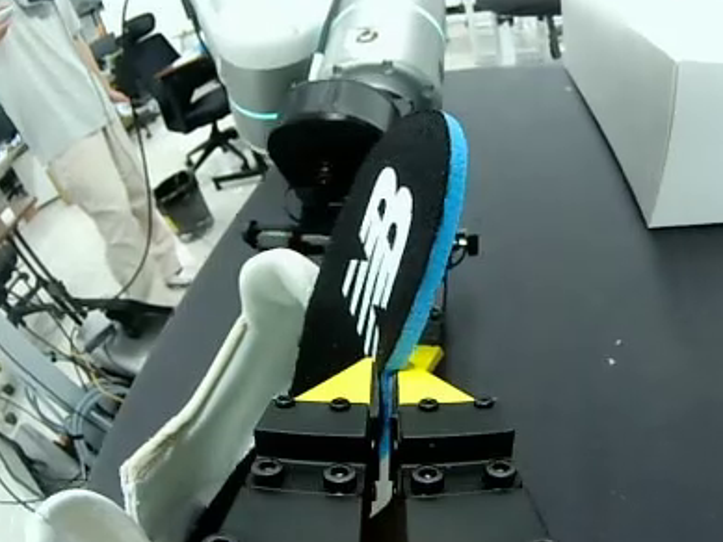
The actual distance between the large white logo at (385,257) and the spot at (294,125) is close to 9.1 cm.
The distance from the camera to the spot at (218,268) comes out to 36.1 cm.
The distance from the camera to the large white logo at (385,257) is 12.1 cm.
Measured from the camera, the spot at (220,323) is 30.9 cm away.
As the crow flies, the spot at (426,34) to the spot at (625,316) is 24.7 cm.
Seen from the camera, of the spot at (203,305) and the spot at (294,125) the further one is the spot at (203,305).
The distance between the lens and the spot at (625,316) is 21.4 cm.
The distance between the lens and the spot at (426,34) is 25.2 cm.
